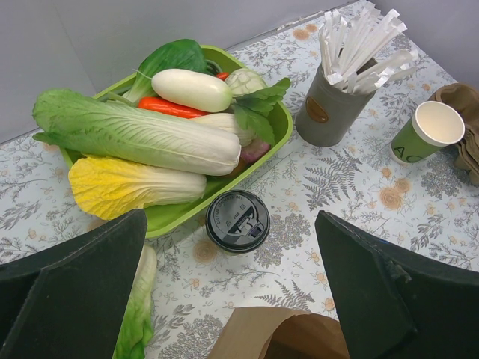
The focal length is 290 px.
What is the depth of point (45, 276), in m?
0.071
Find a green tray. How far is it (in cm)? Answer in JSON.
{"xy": [162, 216], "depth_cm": 49.5}
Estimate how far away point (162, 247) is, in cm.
49.0
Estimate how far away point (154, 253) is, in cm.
44.6
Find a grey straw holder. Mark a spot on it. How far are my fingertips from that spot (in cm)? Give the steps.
Where the fingertips would meet: at (230, 217), depth ≈ 14.9 cm
Grey straw holder: at (330, 110), depth ≈ 49.9 cm
Forward = object depth - fingertip depth = 49.9 - 14.9 = 35.0 cm
Right of the fingertips ≈ 16.6 cm
Down from the fingertips ≈ -14.1 cm
Total distance = √(forward² + right² + down²) = √(35.0² + 16.6² + (-14.1)²) = 41.2 cm
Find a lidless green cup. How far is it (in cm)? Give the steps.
Location: (435, 127)
Opposite edges: (414, 112), (434, 152)
Span in pixels = √((434 - 414)² + (152 - 112)²) = 45 px
Physical span ≈ 8.0 cm
Depth = focal length · physical span / span in pixels = 290 · 8.0 / 45 = 51.6 cm
